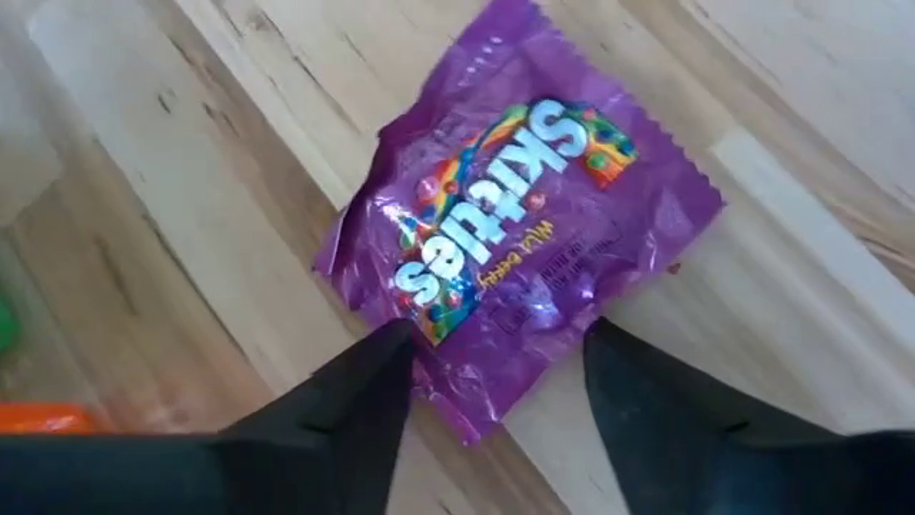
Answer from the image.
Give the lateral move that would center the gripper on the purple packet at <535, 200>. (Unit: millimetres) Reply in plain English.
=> Should be 3 mm right.
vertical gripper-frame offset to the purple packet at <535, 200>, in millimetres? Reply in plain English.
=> Should be 37 mm up.
